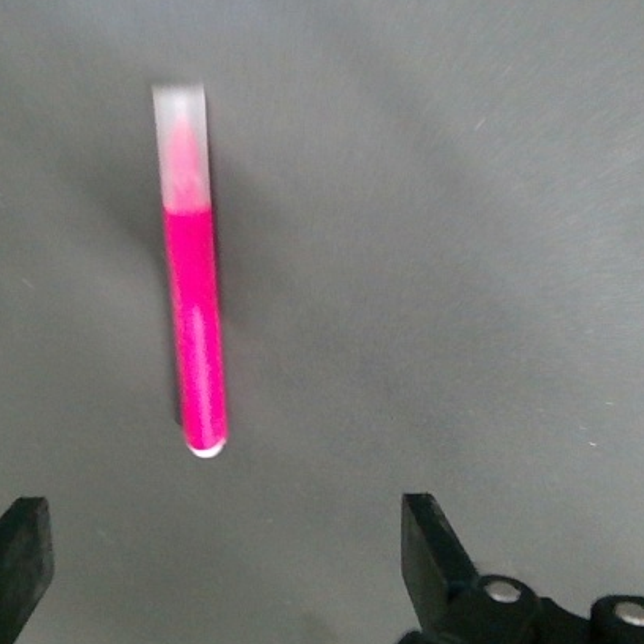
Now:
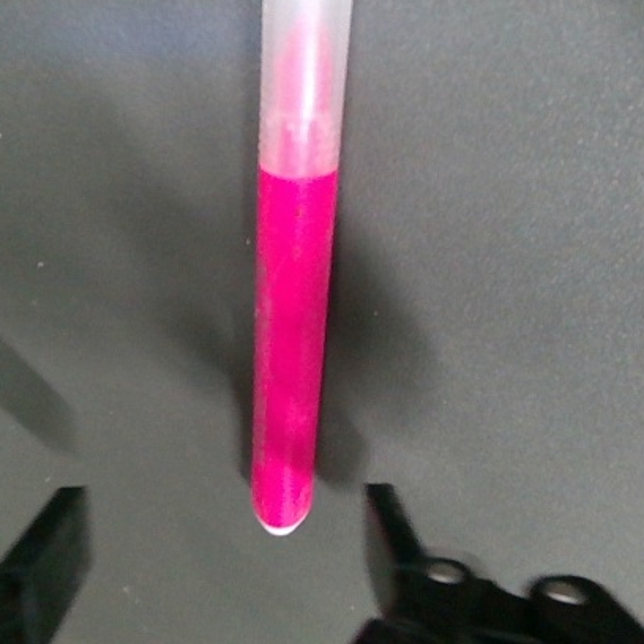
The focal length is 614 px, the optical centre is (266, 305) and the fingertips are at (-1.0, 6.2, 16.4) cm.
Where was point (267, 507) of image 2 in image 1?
[193, 434]
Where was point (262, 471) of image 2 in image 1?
[188, 408]
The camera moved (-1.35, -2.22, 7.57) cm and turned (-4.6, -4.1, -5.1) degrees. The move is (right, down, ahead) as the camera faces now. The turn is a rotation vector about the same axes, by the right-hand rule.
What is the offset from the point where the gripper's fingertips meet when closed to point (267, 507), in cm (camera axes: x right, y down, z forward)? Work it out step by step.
In image 1: (193, 434)
Lens distortion: small
With the camera's turn undone = (193, 434) rotated by (4.6, 4.1, 5.1) degrees = (229, 378)
Disparity in y = 378 - 507 = -129 px
Pixels from centre = 378 - 305 = 73 px
Depth = (focal length * move down - pixels from centre * move ahead) / disparity = (614 * (-2.22) - 73 * 7.57) / (-129) = (-1363.08 - 552.61) / (-129) = -1915.69 / (-129) = 14.9 cm
Right of the camera = (x - centre x) * depth / focal length = (267 - 266) * 14.9 / 614 = 0.0 cm
Down from the camera = (y - centre y) * depth / focal length = (507 - 305) * 14.9 / 614 = 4.9 cm
From the fingertips = (right, down, depth) - fingertips = (0.0, 4.9, 14.9) - (-1.0, 6.2, 16.4) = (1.0, -1.3, -1.5) cm
Between the fingers? maybe
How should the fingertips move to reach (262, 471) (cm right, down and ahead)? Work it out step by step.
In image 1: (188, 408)
Lens distortion: small
With the camera's turn undone = (188, 408) rotated by (4.6, 4.1, 5.1) degrees = (226, 352)
Disparity in y = 352 - 471 = -119 px
Pixels from centre = 352 - 305 = 47 px
Depth = (focal length * move down - pixels from centre * move ahead) / disparity = (614 * (-2.22) - 47 * 7.57) / (-119) = (-1363.08 - 355.79) / (-119) = -1718.87 / (-119) = 14.4 cm
Right of the camera = (x - centre x) * depth / focal length = (262 - 266) * 14.4 / 614 = -0.1 cm
Down from the camera = (y - centre y) * depth / focal length = (471 - 305) * 14.4 / 614 = 3.9 cm
From the fingertips = (right, down, depth) - fingertips = (-0.1, 3.9, 14.4) - (-1.0, 6.2, 16.4) = (0.9, -2.3, -2.0) cm
Between the fingers? no
